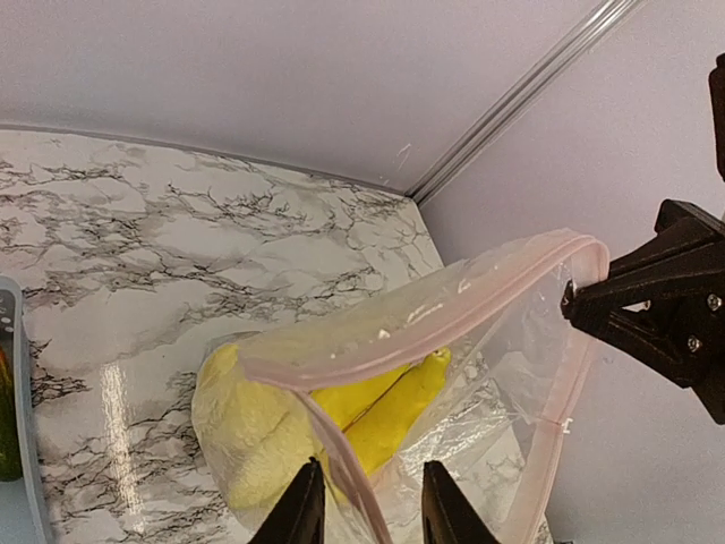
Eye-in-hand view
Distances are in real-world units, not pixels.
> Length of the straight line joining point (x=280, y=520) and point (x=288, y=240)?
45 centimetres
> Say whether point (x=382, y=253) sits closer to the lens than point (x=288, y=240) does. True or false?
false
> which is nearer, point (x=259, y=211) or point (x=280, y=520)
point (x=280, y=520)
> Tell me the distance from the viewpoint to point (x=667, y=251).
12 centimetres
